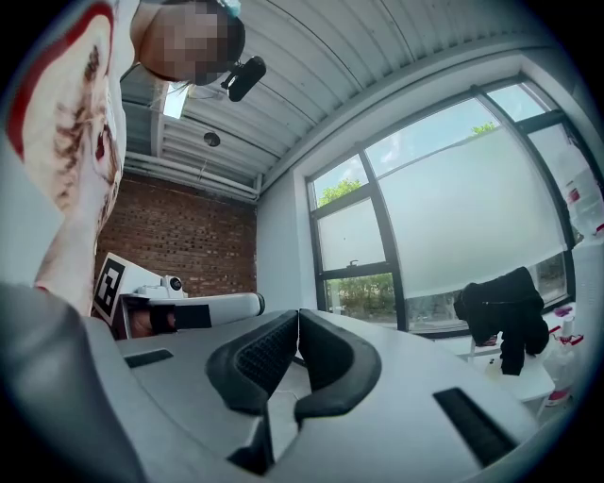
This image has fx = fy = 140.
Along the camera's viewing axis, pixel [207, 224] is 203.5 centimeters out.
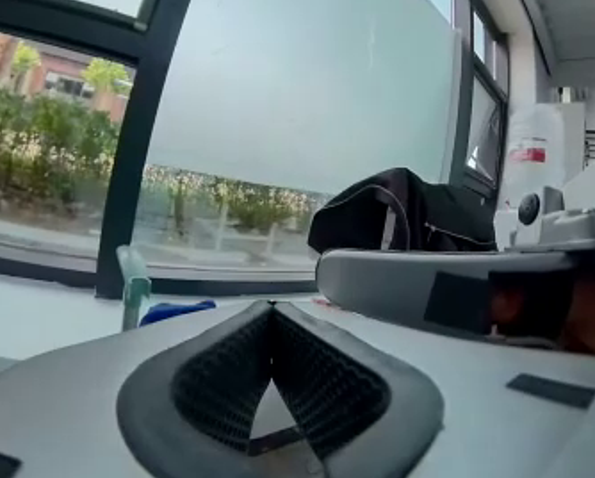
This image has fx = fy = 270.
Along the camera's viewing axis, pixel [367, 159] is 114.0 centimeters out.
